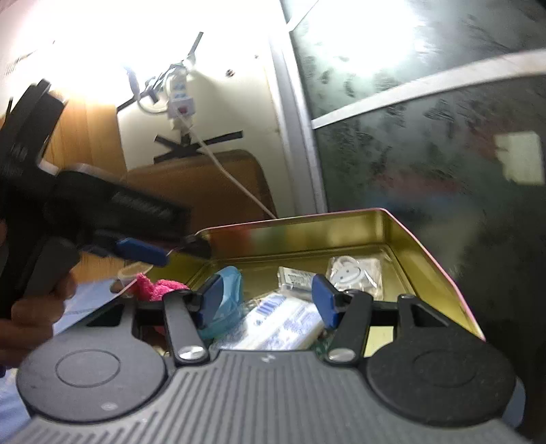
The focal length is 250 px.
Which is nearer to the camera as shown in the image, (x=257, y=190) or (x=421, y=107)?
(x=421, y=107)

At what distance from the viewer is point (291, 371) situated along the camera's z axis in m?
0.051

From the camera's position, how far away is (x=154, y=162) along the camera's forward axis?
0.573 meters

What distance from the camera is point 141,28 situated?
0.499m

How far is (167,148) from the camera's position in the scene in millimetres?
576

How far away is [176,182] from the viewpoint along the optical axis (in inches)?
21.91

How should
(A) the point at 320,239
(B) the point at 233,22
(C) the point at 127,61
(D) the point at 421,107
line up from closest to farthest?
(D) the point at 421,107 < (A) the point at 320,239 < (C) the point at 127,61 < (B) the point at 233,22

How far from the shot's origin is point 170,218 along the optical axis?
0.126 meters

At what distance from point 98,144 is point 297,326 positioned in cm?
61.7

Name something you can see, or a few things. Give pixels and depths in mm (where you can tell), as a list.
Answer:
- tin [403, 232]: 266 mm
- white packet [283, 324]: 195 mm
- blue case [229, 294]

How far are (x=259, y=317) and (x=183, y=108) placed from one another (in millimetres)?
489

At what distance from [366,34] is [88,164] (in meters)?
0.664

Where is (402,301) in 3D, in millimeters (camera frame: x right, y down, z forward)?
(50, 30, 81)

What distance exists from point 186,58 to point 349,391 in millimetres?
720

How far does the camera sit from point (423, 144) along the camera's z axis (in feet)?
0.952

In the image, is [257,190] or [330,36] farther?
[257,190]

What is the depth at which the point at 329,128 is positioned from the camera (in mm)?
512

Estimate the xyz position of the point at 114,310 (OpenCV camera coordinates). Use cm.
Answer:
(-5.2, 3.1, 7.3)
